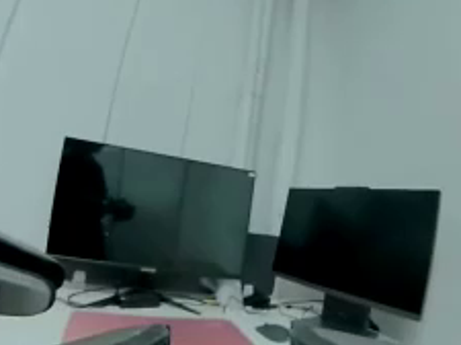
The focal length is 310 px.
<question>Determine whether the dark monitor @ x=128, y=208 is wider than 80 cm. Reply YES or NO.</question>
<answer>NO</answer>
<question>How long is the dark monitor @ x=128, y=208 please?</question>
<answer>approximately 61.0 cm</answer>
